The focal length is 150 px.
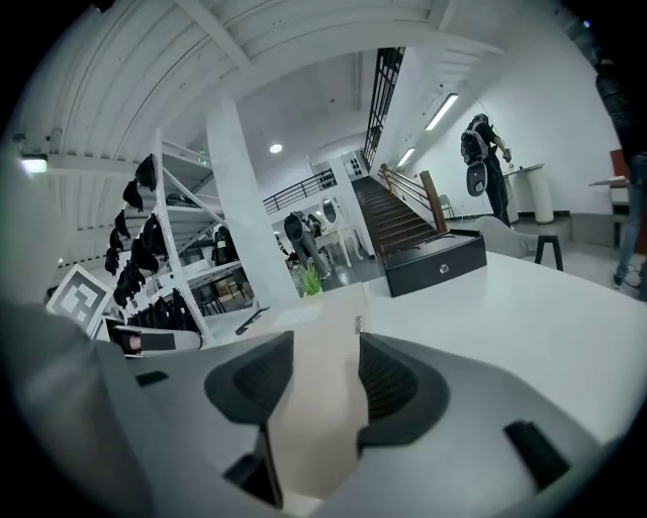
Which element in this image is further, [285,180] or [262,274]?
[285,180]

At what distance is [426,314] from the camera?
8.85 inches

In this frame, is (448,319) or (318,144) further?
(318,144)

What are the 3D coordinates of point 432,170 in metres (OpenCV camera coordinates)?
(2.938, -2.490, 3.382)

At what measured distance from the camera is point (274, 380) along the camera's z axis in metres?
0.072

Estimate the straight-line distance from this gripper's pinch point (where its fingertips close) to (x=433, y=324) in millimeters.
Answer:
198

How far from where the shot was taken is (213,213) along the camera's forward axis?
0.939 meters

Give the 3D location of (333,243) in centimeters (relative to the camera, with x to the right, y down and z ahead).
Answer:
(14.3, -35.7, 326.3)

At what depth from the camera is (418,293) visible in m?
0.291

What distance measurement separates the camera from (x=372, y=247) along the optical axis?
2.928m

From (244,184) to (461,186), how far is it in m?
4.316

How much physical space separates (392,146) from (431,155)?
3.625 ft

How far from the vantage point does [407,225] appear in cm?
329.0

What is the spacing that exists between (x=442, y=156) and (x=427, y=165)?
2.197 ft

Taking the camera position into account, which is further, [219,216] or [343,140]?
[343,140]

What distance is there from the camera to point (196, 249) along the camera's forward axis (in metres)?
4.998

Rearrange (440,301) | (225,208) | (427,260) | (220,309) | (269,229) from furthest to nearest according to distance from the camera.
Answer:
(220,309), (269,229), (225,208), (427,260), (440,301)

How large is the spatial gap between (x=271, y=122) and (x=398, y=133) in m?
3.906

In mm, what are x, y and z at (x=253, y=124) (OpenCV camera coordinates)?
(-2314, -4265, 3600)

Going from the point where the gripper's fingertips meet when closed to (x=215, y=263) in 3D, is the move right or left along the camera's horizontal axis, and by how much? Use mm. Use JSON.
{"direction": "left", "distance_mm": 844}

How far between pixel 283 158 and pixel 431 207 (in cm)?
598.6

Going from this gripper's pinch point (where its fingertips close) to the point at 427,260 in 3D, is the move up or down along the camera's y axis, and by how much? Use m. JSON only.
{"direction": "up", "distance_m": 0.052}

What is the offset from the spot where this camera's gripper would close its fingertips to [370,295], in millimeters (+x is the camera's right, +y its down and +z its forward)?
(120, 40, 271)

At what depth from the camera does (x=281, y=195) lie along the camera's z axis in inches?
253.76

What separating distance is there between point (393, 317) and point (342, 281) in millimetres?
2180

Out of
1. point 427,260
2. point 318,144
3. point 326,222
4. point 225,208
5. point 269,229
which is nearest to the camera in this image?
point 427,260

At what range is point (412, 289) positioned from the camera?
1.000 feet
